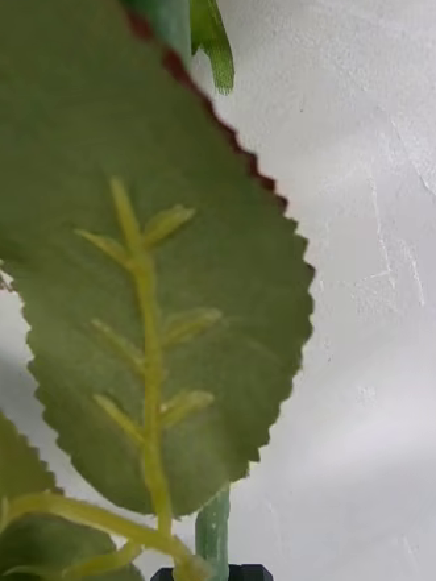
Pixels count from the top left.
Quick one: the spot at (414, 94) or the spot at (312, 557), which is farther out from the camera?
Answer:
The spot at (312, 557).
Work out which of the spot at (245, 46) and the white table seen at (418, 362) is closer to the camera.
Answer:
The spot at (245, 46).
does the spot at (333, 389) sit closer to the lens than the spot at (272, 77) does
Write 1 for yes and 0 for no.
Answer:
0
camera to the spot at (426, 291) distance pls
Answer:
Roughly 10 cm.
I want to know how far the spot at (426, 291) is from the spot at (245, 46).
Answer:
Roughly 6 cm.
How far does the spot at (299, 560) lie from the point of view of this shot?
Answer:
Roughly 12 cm.
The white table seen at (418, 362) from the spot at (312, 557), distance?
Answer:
Roughly 6 cm.
